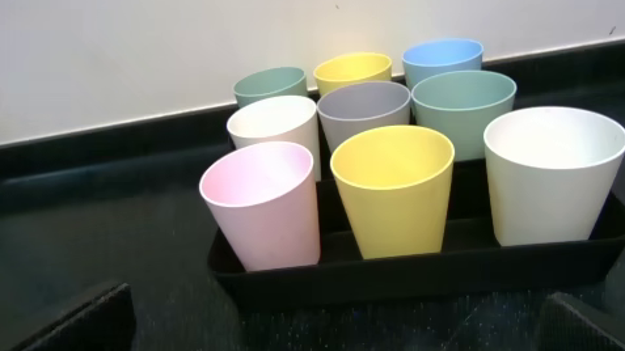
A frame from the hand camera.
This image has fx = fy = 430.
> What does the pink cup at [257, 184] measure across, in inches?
2.7 inches
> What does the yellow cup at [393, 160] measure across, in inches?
2.6 inches
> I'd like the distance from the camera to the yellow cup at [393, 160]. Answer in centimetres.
30.5 centimetres
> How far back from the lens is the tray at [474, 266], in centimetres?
26.6 centimetres
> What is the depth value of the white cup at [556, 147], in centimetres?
28.1 centimetres
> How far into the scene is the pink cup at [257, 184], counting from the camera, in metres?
0.317 metres
